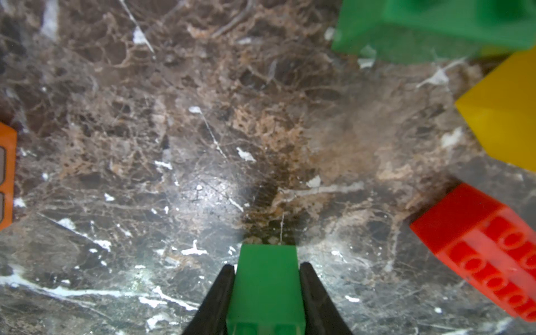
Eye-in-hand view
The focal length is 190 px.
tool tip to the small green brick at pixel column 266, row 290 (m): 0.011
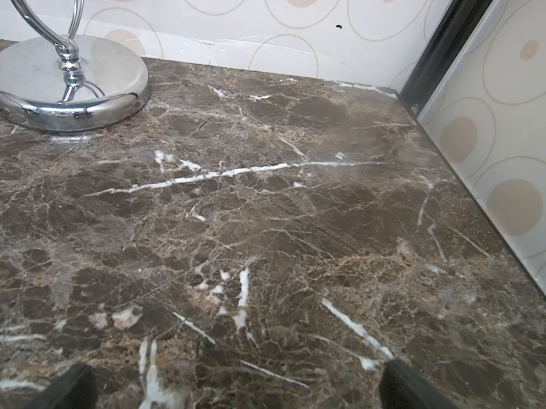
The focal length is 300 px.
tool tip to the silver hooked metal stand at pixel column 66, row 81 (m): 0.290
